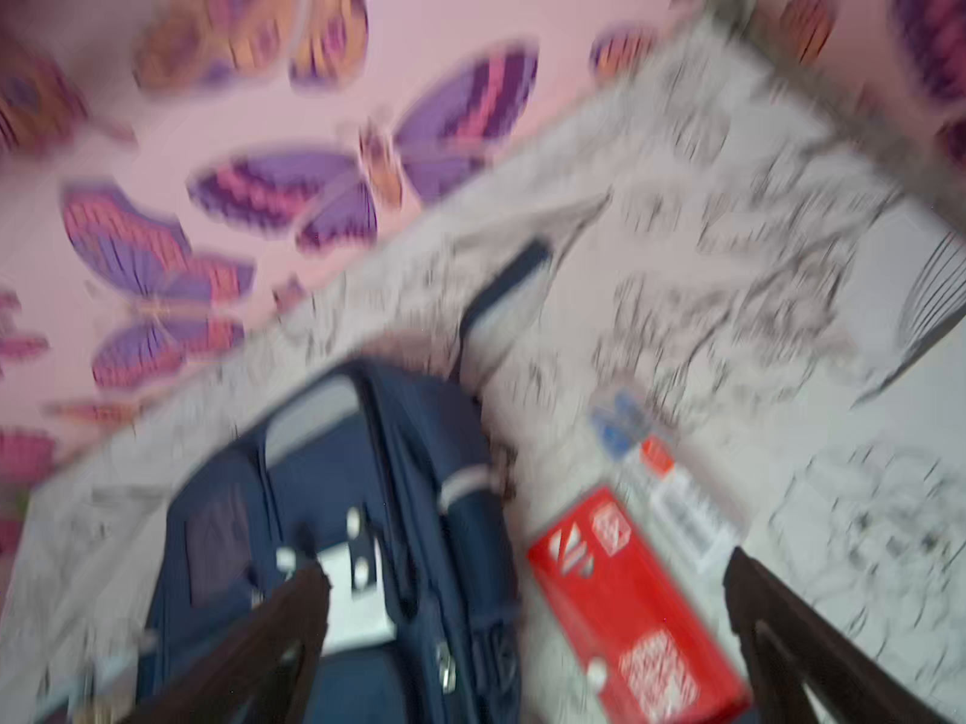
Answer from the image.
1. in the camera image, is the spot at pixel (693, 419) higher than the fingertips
yes
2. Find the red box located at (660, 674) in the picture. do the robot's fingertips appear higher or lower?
higher
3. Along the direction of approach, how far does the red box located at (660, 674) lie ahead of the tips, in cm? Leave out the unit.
7.8
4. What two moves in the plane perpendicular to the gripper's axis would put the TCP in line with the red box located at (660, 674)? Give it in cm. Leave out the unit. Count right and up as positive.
(8.0, -18.4)
